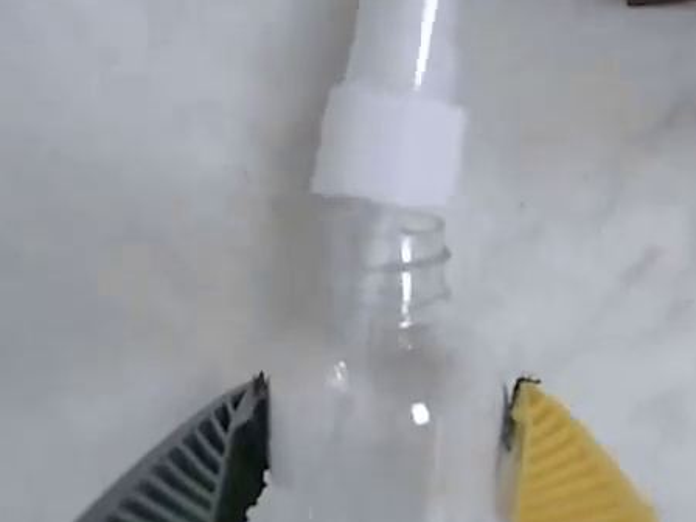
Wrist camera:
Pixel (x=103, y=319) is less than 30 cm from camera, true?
Yes.
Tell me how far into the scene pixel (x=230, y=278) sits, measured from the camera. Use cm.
13.9 cm.
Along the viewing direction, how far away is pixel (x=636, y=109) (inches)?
5.1 in.
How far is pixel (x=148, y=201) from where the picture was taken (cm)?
13.5 cm.
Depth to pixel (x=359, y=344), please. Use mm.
141 mm.
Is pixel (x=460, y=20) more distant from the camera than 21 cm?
No.
